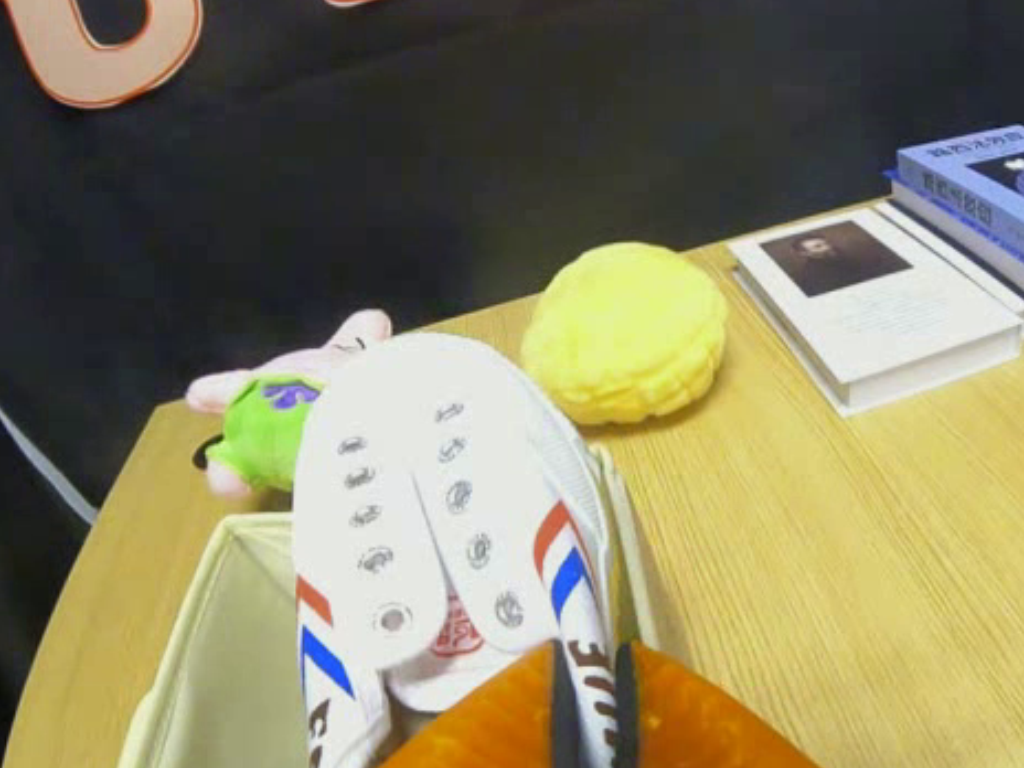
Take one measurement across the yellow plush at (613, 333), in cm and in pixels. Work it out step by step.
Physical size ≈ 14.4 cm
Opposite edges: (526, 333), (722, 333)
Size in pixels = 722 - 526 = 196 px
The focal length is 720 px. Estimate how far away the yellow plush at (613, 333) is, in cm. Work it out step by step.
Depth = focal length * physical size / size in pixels = 720 * 14.4 / 196 = 52.9 cm
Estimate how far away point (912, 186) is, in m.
0.660
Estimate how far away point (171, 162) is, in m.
0.721
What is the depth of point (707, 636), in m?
0.368
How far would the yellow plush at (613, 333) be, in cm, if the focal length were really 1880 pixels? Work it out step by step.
Depth = focal length * physical size / size in pixels = 1880 * 14.4 / 196 = 138.1 cm
